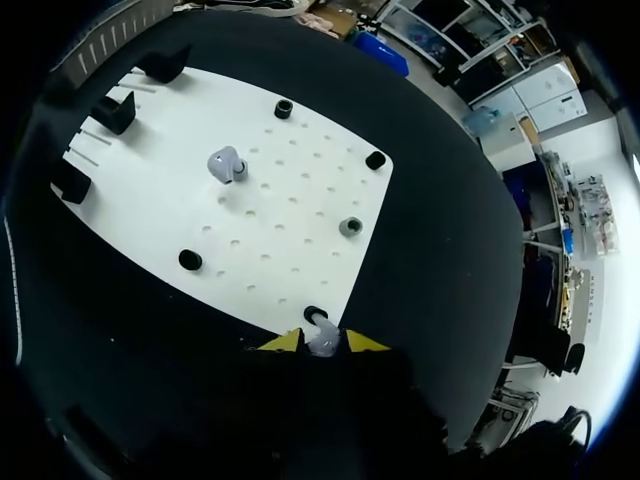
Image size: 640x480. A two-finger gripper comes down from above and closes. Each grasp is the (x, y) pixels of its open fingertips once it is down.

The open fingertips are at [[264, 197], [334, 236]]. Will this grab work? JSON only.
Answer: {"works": false, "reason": "misses"}

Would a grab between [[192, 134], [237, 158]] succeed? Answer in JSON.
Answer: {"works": false, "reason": "finger_hits_object"}

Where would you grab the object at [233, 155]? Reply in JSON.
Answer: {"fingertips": [[203, 165], [256, 189]]}

